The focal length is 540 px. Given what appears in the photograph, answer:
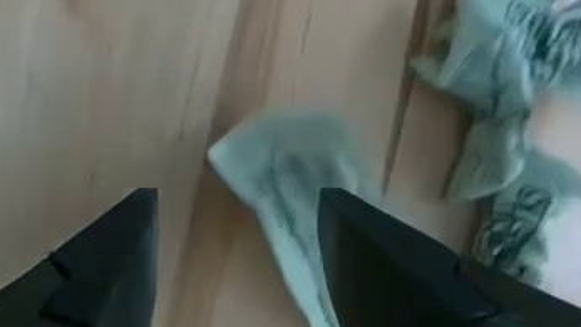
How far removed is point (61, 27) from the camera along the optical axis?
0.103 m

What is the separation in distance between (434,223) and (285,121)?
0.154 feet

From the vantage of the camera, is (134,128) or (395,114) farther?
(395,114)

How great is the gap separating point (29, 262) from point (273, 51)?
2.69 inches

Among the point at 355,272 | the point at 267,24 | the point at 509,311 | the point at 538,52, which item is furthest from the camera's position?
the point at 538,52

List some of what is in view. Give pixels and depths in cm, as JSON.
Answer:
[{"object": "small pale green-and-white wrapped packet", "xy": [290, 198], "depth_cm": 11.7}]

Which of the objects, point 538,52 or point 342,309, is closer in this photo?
point 342,309

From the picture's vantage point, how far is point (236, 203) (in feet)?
0.392

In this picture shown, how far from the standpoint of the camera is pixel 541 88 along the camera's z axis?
0.143m

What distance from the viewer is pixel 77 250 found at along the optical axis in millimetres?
74

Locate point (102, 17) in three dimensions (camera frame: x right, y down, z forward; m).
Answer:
(-0.039, -0.030, 0.107)

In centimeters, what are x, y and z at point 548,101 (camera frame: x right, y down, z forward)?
(6.6, -1.6, 15.3)

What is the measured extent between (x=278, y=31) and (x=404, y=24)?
0.033 metres

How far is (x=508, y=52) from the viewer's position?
0.419 feet

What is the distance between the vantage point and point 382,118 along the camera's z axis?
0.438 ft

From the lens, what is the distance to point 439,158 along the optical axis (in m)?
0.140

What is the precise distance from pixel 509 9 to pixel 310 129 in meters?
0.057

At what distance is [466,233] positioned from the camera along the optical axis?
0.143 meters
